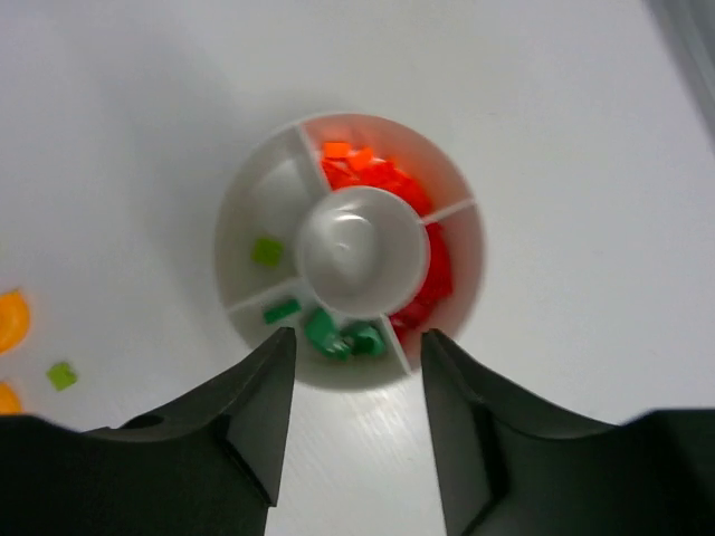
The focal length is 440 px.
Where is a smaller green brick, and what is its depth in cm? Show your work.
Location: (266, 254)
Endpoints: (263, 265), (271, 238)
Size in the image = sqrt((271 - 263)^2 + (265 - 238)^2) = 28 px
Physical size ≈ 1.8 cm
Distance = focal length * physical size / size in the image = 440 * 1.8 / 28 = 28.3 cm
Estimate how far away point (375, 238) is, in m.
0.22
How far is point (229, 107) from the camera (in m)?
0.30
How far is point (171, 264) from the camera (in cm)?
29.7
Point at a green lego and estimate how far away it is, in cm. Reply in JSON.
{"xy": [365, 340], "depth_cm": 27.0}
